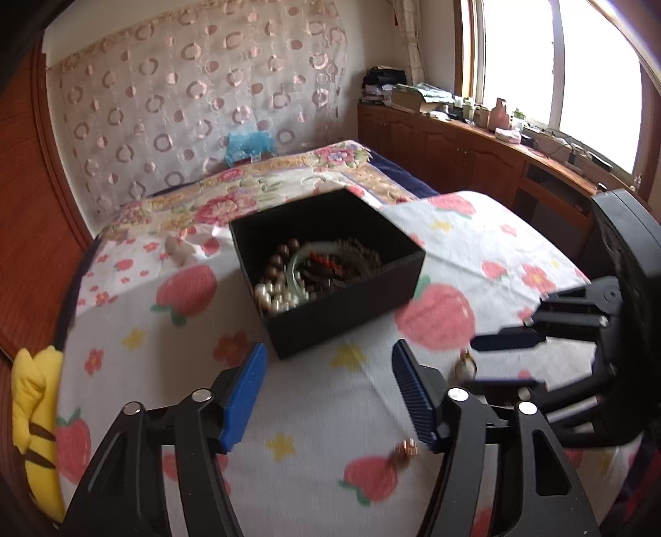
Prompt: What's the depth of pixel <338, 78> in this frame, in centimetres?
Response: approx. 156.4 cm

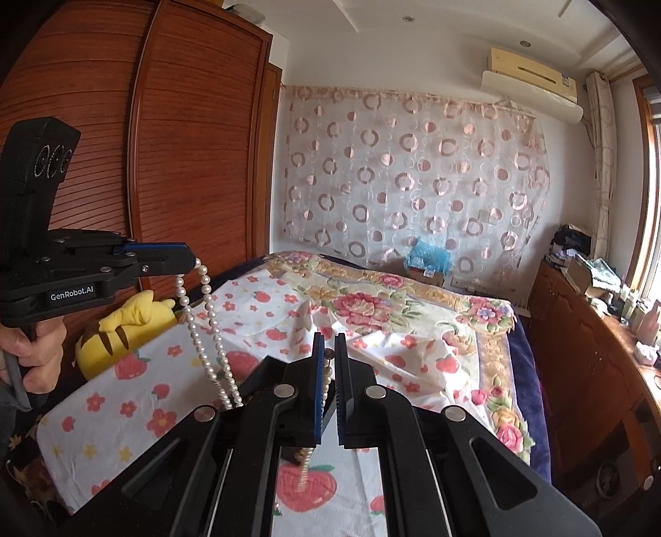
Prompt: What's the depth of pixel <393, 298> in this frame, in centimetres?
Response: approx. 125.2 cm

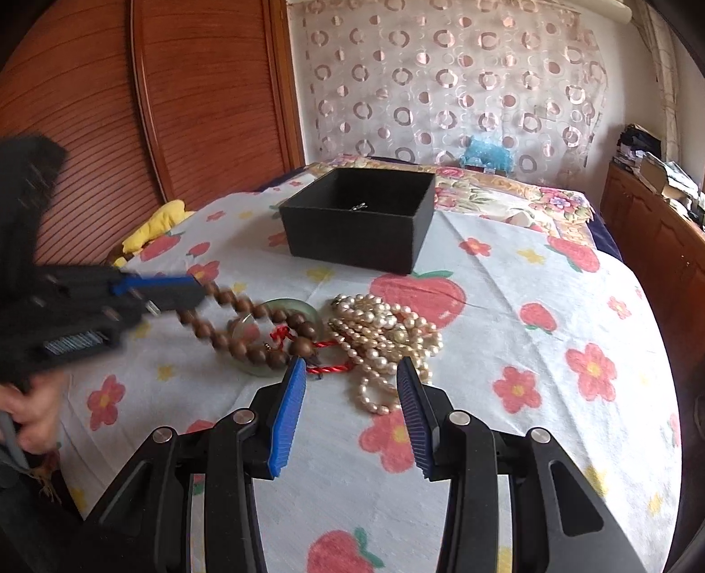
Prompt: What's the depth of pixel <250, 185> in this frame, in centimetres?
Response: approx. 113.6 cm

